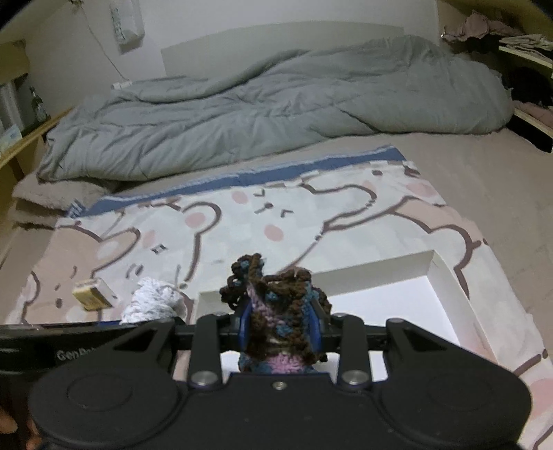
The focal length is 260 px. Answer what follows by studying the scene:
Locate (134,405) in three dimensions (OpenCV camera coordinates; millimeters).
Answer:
(-32, 36, 40)

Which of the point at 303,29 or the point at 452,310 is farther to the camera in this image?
the point at 303,29

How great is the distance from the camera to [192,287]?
377 millimetres

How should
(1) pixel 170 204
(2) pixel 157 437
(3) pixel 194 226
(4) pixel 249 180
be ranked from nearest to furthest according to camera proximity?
(2) pixel 157 437, (3) pixel 194 226, (1) pixel 170 204, (4) pixel 249 180

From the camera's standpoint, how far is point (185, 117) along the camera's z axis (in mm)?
740

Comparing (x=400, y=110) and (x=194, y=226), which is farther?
(x=400, y=110)

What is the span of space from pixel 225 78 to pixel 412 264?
37.36 inches

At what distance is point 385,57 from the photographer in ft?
2.550

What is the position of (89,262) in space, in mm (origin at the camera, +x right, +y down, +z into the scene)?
(-434, 49, 459)

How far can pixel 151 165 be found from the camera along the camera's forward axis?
669 millimetres

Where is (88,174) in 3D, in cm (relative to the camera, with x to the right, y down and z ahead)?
(-60.8, -20.6, 62.1)

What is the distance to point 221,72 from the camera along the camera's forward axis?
37.89 inches

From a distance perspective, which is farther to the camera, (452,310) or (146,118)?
(146,118)

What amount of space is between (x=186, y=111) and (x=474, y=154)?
0.934 meters

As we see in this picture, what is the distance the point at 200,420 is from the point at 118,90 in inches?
45.33

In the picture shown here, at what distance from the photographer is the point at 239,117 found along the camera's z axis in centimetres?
69.2

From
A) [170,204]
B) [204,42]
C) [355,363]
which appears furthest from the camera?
[204,42]

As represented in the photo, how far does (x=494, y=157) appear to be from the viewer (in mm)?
547

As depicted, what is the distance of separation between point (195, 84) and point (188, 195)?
0.630m

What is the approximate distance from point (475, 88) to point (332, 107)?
60.0cm

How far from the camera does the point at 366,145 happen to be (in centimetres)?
65.5

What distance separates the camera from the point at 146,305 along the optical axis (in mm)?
164

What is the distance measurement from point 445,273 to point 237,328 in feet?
0.944
